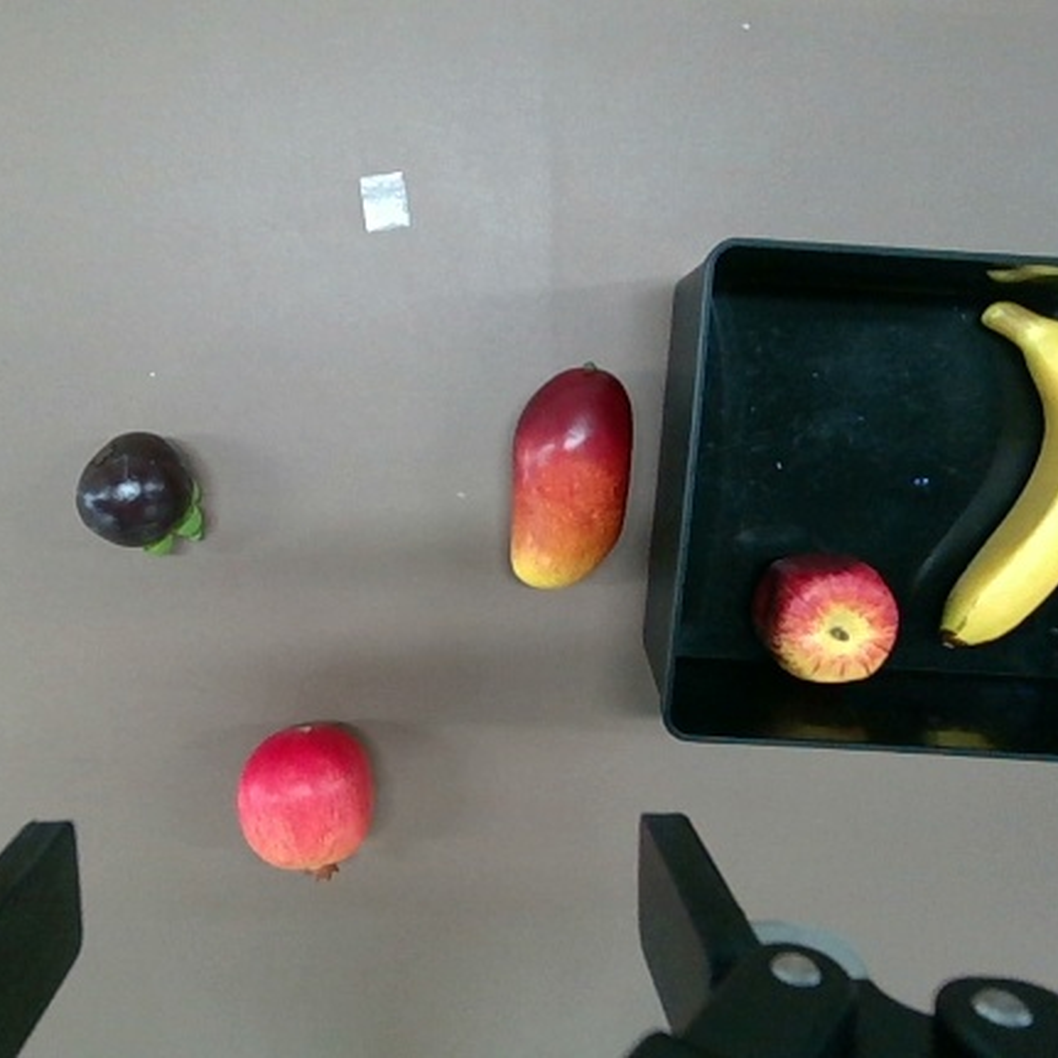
Measured point to point, the red apple near column 823, row 610 and the box near column 845, row 408 are 4.8 inches apart.
Between the banana near column 1051, row 524 and the red-and-yellow mango-like fruit near column 573, row 430, the distance is 10.6 inches.
In reality, the red-and-yellow mango-like fruit near column 573, row 430 is 2.3 inches wide.
The plain red fruit near column 305, row 786 measures 3.0 inches across.
